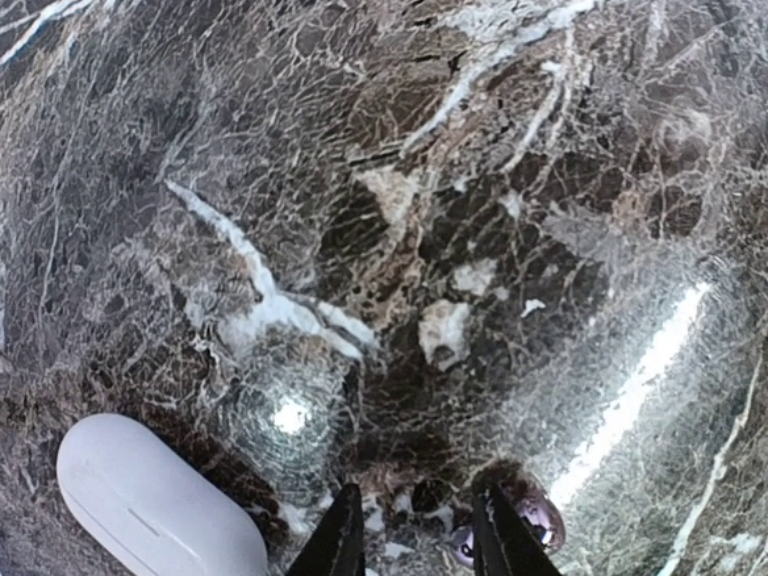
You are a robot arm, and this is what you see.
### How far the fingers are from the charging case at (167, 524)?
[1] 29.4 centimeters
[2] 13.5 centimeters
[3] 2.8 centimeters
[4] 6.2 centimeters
4

